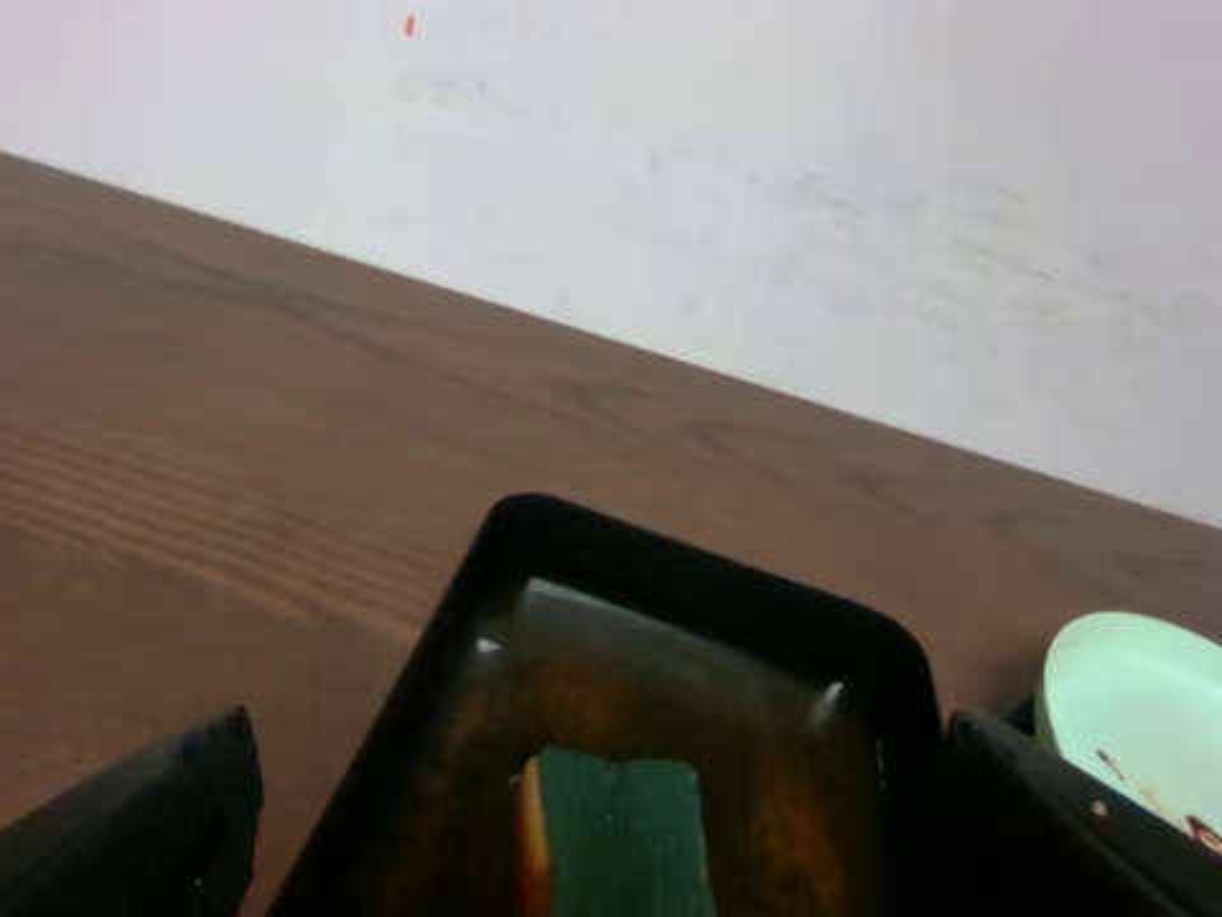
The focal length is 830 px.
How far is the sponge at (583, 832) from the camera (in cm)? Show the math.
Physical size: about 5.4 cm
Endpoints: (518, 832), (701, 832)
Size in the image = 701 - 518 = 183 px
Distance = focal length * physical size / size in the image = 830 * 5.4 / 183 = 24.5 cm
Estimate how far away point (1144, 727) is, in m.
0.361
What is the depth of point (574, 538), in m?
0.344
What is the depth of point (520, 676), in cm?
31.5
